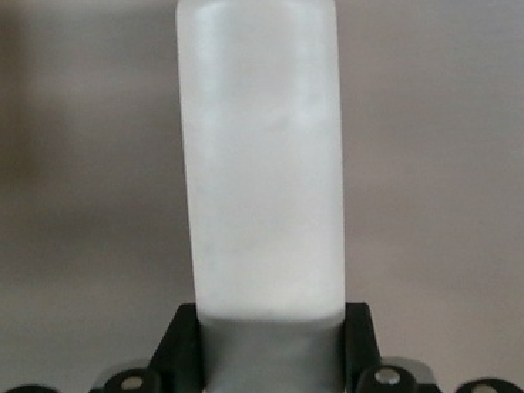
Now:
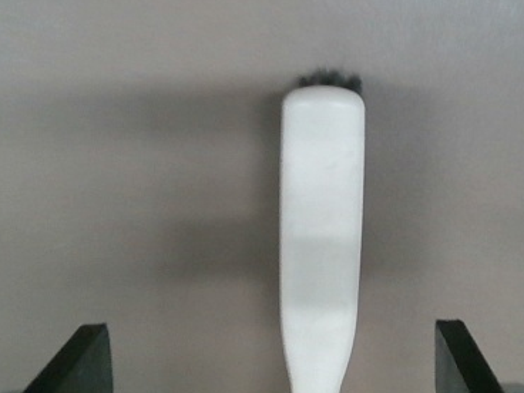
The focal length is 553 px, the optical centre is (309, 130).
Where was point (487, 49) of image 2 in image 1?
out of view
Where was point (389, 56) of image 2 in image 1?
out of view
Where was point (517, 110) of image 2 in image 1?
out of view
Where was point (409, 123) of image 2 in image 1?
out of view
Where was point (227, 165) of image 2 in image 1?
out of view
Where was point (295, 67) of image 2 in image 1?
out of view
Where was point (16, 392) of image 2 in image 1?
on the gripper
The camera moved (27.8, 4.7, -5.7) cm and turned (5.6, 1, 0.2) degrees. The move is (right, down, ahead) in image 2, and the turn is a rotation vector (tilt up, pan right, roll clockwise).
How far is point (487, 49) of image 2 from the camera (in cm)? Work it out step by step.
Match in image 1: out of view, so can't triangulate
Estimated depth ≈ 28.8 cm
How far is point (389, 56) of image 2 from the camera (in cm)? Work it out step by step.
Match in image 1: out of view, so can't triangulate
Estimated depth ≈ 29.3 cm
